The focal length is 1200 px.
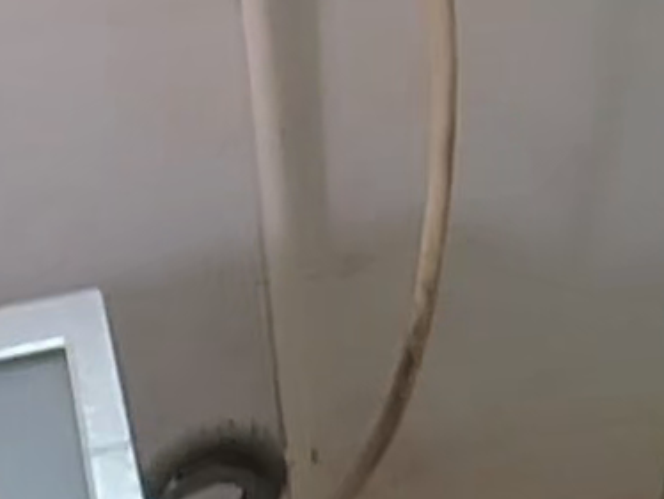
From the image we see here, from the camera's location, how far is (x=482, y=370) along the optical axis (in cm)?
128.3

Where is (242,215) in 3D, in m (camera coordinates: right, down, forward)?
(-0.082, -0.031, 1.090)

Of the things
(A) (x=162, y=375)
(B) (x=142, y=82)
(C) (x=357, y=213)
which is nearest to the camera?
(B) (x=142, y=82)

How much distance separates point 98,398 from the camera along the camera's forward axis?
2.257 feet

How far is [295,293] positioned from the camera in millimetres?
1153

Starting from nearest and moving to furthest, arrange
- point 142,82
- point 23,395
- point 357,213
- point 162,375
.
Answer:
point 23,395 → point 142,82 → point 357,213 → point 162,375

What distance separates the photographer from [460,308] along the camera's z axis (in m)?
1.223

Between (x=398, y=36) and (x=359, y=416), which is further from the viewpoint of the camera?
(x=359, y=416)

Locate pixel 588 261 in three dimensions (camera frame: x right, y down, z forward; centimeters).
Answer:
(25.7, 1.2, 120.5)

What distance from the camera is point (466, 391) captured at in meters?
1.295

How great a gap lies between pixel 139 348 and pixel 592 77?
50.4 centimetres

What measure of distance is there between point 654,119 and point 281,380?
44.9cm

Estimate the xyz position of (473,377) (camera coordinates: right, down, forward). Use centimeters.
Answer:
(15.0, 13.6, 128.5)

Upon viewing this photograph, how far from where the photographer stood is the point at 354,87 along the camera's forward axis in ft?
3.324

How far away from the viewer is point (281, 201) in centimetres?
104.8

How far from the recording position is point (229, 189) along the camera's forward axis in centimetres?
106.8

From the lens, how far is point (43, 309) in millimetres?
739

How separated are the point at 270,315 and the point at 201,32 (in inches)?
12.63

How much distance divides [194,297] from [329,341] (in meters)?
0.146

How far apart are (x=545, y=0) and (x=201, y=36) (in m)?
0.310

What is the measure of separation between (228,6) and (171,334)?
37.4 cm

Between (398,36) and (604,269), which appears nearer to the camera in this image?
(398,36)

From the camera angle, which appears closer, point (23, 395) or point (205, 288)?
point (23, 395)
